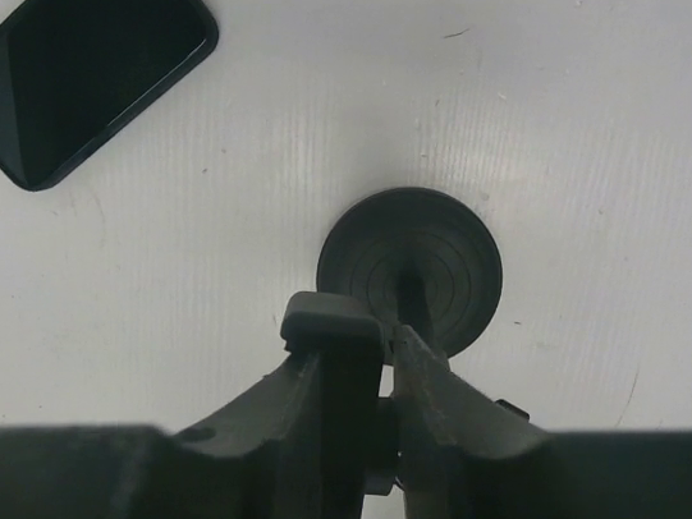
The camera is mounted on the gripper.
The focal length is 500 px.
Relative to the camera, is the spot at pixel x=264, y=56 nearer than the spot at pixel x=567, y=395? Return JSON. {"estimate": true}
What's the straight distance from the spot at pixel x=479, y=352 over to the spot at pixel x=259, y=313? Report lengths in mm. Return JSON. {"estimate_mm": 145}
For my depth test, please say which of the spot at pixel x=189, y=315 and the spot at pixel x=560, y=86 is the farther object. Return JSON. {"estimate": "spot at pixel x=189, y=315"}
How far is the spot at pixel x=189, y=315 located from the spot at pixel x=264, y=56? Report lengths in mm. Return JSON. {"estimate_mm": 164}
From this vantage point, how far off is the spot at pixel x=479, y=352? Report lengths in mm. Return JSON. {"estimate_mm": 321}
